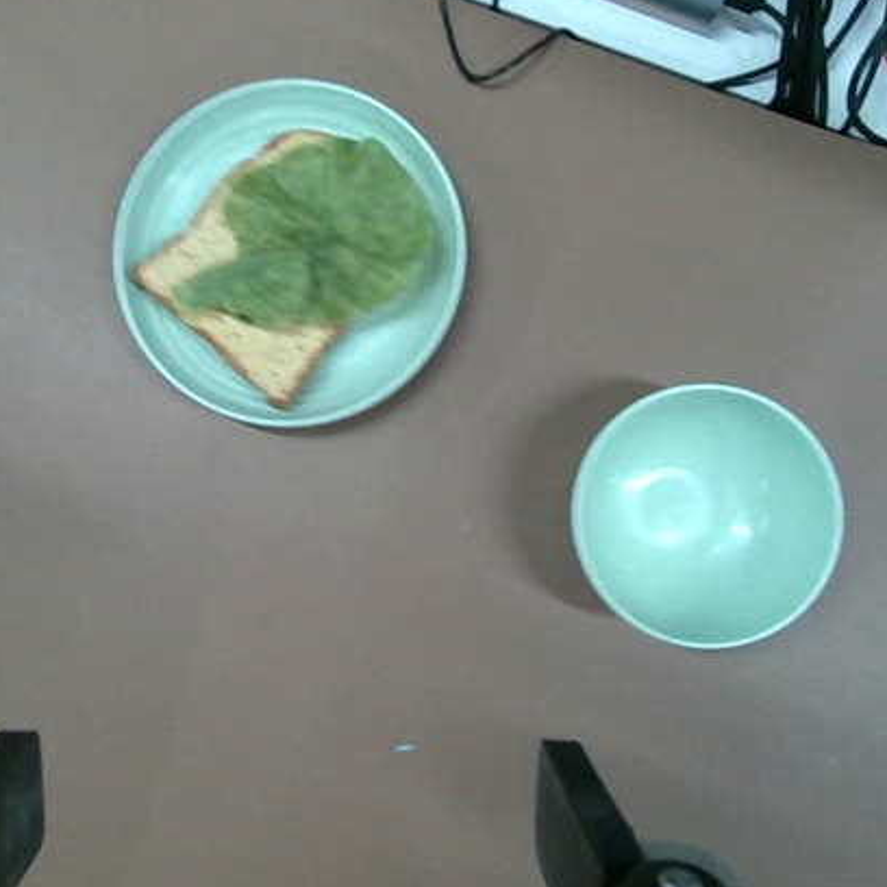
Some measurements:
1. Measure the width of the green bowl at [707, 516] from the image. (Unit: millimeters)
I'd estimate 138 mm.
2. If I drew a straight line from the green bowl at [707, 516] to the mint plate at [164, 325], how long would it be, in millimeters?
Looks like 326 mm.
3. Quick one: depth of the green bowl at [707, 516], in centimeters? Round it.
About 47 cm.
